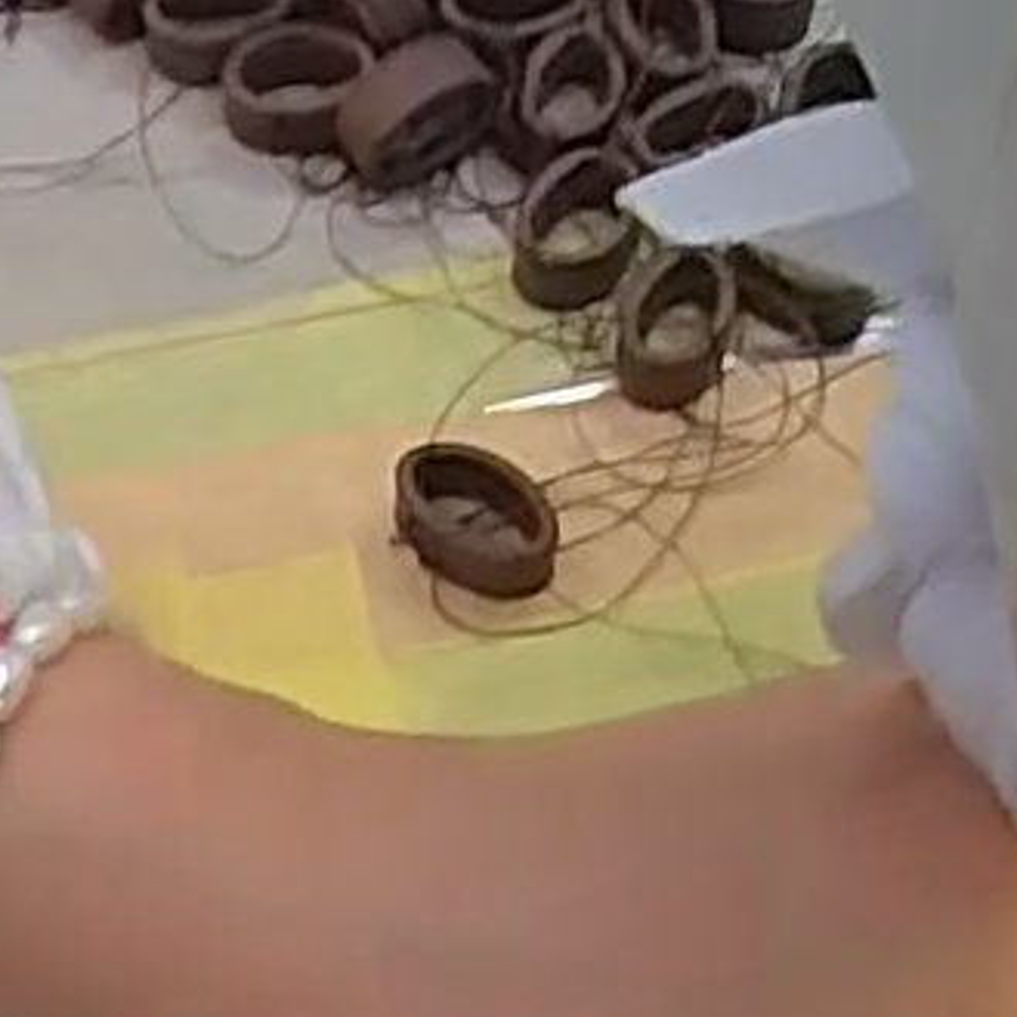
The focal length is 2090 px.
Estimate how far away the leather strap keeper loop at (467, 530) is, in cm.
25.6
